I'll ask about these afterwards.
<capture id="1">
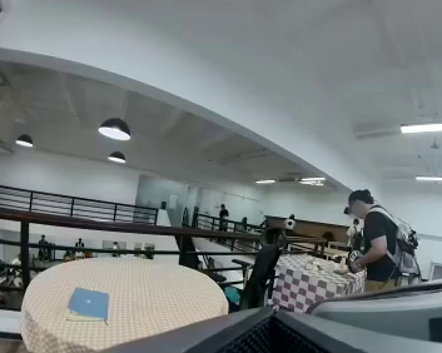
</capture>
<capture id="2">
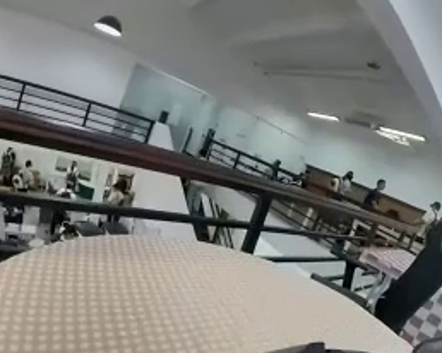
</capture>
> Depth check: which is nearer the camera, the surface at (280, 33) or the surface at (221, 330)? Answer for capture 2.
That would be the surface at (221, 330).
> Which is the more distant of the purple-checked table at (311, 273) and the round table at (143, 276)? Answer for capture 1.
Looks like the purple-checked table.
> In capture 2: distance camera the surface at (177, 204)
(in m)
4.79 m from the camera.
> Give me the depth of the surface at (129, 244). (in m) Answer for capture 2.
I'd estimate 0.74 m.
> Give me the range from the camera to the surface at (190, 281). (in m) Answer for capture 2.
Approximately 0.63 m.
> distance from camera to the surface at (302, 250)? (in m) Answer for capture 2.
Its depth is about 4.52 m.
